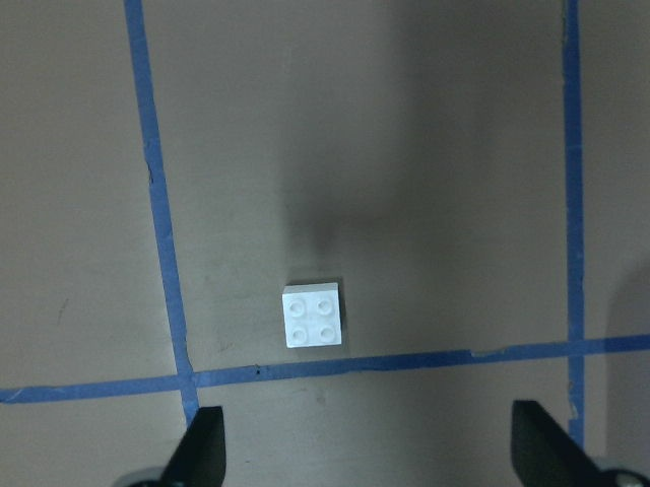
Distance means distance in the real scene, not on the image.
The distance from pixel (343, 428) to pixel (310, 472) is thirty-seven millimetres.
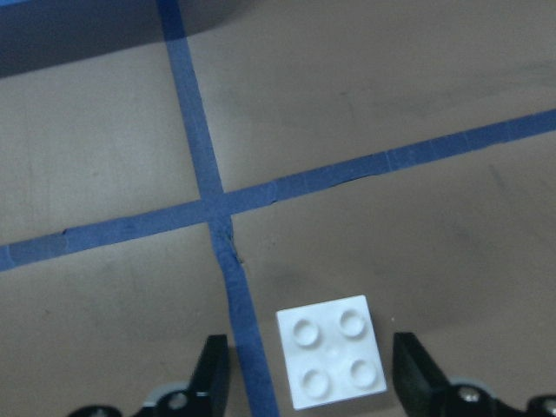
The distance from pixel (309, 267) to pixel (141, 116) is ninety-nine millimetres.
